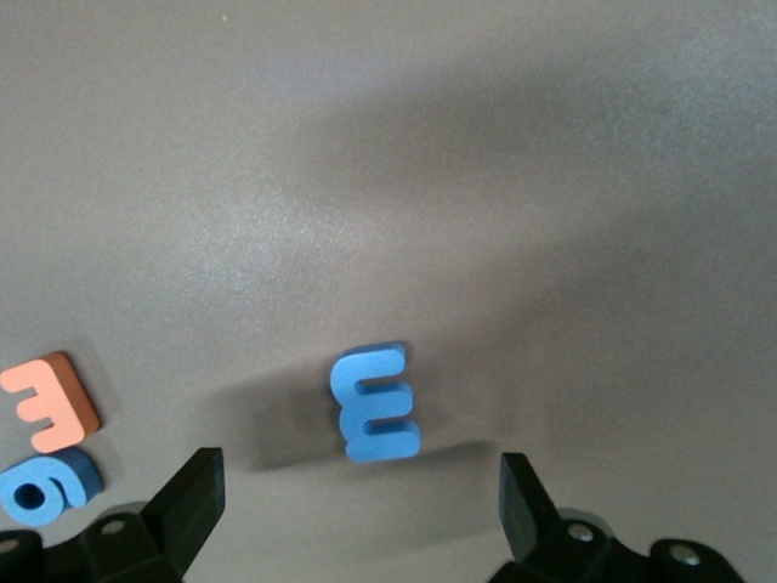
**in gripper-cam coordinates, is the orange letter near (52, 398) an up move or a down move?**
Needs to go up.

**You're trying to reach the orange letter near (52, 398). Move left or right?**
Left for the orange letter near (52, 398).

